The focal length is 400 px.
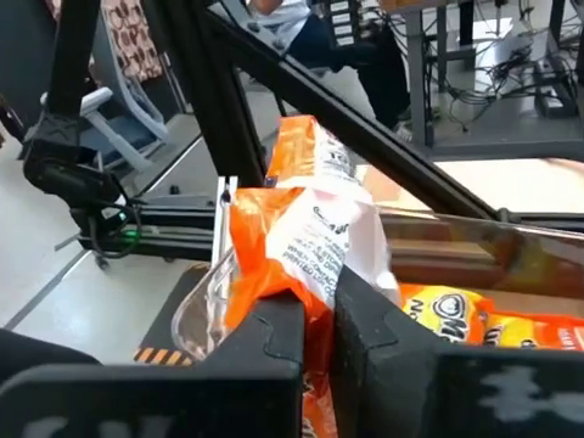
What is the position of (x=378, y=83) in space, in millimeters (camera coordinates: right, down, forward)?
(391, -614, 1813)

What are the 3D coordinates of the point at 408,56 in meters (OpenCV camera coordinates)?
(0.432, -0.608, 1.502)

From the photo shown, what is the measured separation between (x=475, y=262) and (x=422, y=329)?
0.927ft

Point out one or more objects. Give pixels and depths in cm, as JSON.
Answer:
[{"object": "tray", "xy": [454, 252], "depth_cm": 32.9}]

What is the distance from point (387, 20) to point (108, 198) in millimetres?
1448

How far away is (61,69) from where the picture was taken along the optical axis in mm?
417

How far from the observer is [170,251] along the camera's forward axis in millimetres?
455

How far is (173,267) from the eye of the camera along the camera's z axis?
170.8 centimetres

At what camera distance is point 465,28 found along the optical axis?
2.498 meters

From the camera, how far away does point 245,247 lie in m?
0.091

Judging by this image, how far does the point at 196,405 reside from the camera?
3.5 centimetres

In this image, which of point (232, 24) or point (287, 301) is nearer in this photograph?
point (287, 301)

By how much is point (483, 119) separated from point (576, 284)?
76.66 inches

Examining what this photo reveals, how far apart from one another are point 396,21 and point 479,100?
2.773 feet

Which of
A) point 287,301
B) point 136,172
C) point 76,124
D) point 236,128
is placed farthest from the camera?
point 136,172

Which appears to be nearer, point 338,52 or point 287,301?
point 287,301

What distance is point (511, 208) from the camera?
0.363 meters

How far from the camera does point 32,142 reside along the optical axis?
397 millimetres
